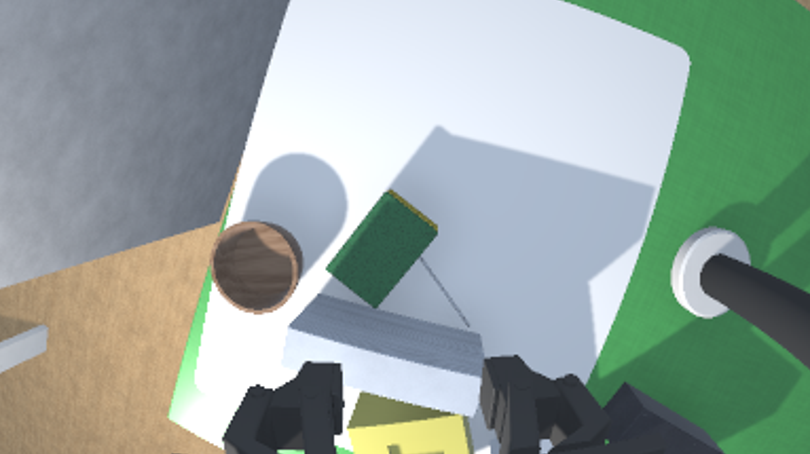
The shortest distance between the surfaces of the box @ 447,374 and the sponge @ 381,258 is 13 mm.
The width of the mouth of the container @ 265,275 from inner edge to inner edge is 80 mm.
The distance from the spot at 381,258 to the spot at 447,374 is 115 mm.
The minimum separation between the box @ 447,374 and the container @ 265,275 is 17 mm.
